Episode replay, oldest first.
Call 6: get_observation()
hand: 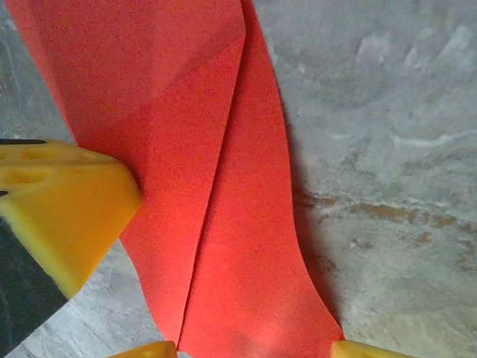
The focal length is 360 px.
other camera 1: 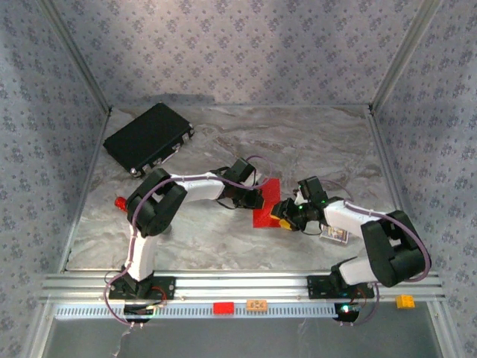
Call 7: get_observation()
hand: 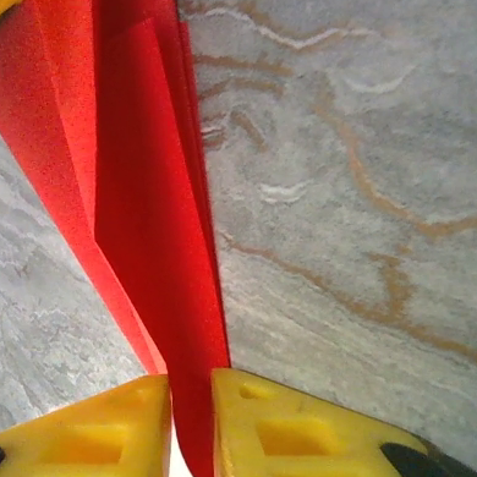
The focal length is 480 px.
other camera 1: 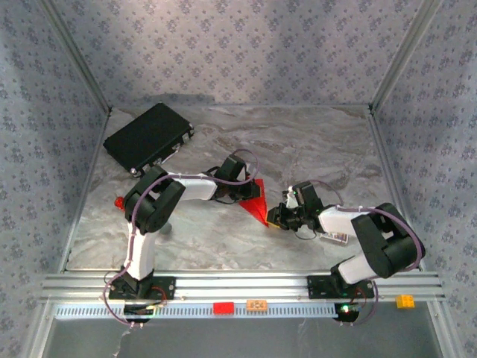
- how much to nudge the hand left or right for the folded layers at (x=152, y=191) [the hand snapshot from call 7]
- Left by 0.8 cm
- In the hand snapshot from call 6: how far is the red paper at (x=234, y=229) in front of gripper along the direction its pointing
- 1.7 cm
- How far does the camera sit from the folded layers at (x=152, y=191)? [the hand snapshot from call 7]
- 9.2 cm
